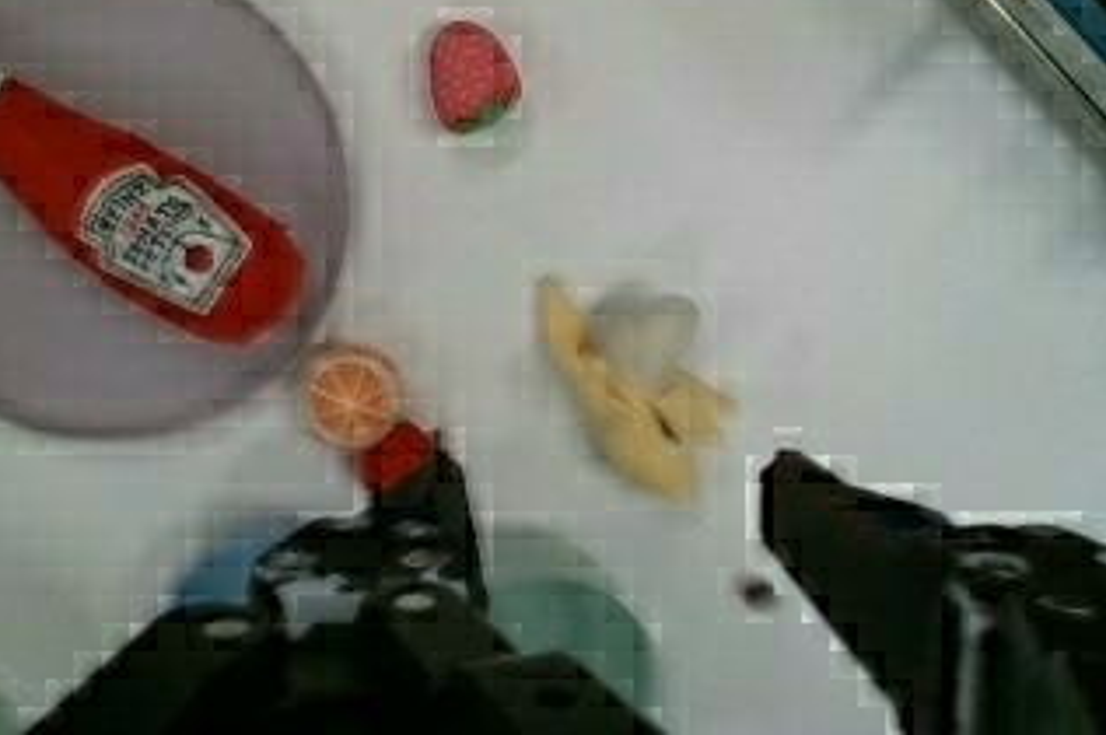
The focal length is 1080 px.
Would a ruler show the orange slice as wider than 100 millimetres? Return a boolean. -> false
